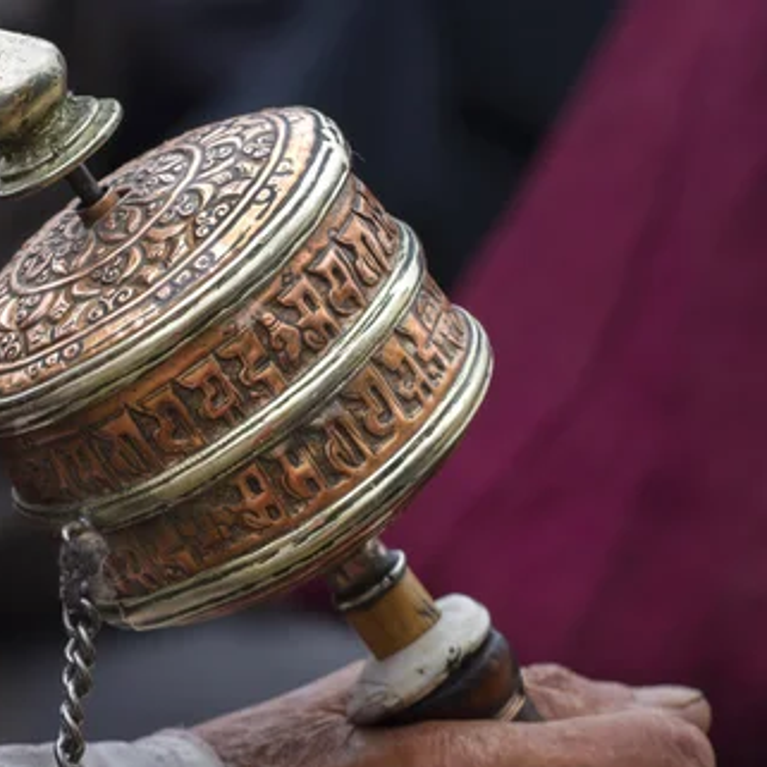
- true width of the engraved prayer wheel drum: 74 mm
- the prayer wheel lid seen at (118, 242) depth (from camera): 483 mm
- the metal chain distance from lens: 483 mm
